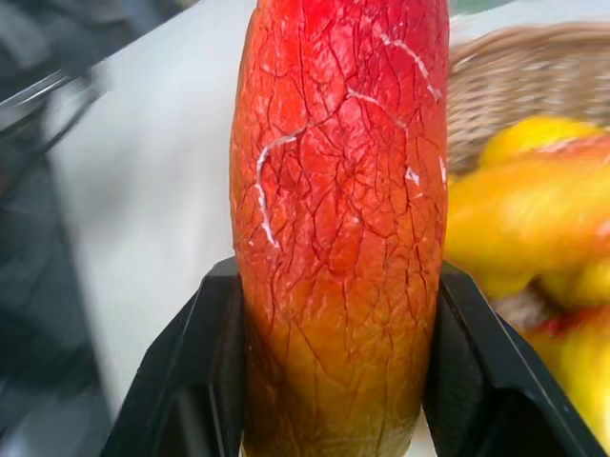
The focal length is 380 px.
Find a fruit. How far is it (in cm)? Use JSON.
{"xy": [339, 132], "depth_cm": 6.2}
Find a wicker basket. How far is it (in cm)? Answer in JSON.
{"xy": [516, 73], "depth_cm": 21.4}
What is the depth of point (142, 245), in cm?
33.5
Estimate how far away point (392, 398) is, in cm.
6.6
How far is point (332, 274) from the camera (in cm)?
6.1
